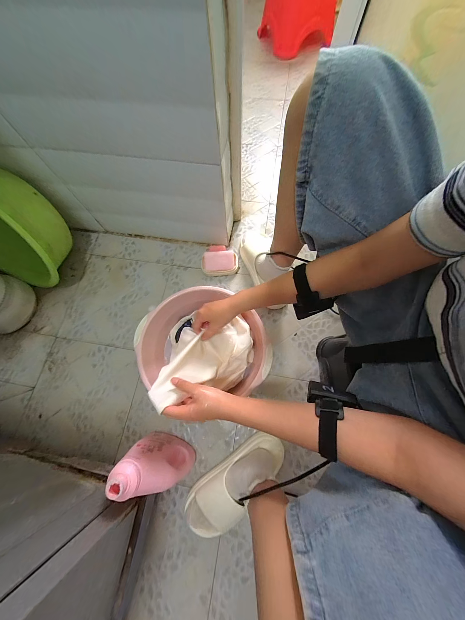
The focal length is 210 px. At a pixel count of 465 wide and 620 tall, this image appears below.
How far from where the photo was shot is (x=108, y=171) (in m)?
0.540

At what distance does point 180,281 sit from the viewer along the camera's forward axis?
72.2 centimetres

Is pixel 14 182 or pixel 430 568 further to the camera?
pixel 14 182

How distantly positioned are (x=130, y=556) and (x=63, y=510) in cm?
18.9

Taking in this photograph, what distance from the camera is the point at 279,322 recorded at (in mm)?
654

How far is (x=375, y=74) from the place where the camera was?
21.4cm

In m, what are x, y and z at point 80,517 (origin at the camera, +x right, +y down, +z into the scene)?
(-0.255, 0.348, 0.357)

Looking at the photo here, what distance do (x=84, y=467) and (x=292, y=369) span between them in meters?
0.568

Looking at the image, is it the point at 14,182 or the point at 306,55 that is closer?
the point at 14,182

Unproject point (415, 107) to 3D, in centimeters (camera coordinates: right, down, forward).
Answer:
(19.1, -21.2, 22.3)

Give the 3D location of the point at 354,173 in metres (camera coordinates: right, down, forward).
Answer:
(0.149, -0.167, 0.259)

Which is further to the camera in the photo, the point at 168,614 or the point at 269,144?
the point at 269,144

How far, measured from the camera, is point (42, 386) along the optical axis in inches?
25.16

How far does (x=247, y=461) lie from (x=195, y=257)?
0.620m

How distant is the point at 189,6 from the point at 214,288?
0.437m

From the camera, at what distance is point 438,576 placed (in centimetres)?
16.5

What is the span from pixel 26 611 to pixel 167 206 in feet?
2.407

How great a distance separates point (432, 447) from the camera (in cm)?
20.9

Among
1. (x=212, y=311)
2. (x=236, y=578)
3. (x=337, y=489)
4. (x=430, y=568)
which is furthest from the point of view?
(x=236, y=578)

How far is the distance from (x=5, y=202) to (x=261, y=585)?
843 mm

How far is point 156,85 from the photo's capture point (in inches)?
14.08

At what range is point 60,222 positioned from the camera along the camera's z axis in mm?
633

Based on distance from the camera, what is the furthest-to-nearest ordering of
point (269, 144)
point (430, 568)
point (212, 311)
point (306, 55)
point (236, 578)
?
point (306, 55), point (269, 144), point (236, 578), point (212, 311), point (430, 568)
